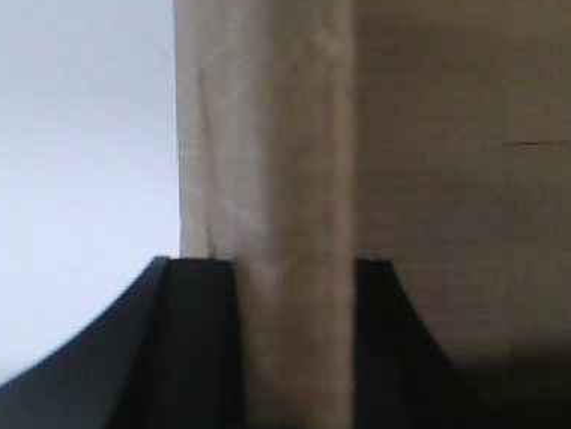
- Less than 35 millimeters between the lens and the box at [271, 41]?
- No.
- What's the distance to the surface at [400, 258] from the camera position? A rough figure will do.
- 327 millimeters.
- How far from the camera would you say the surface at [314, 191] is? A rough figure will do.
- 71 millimeters.
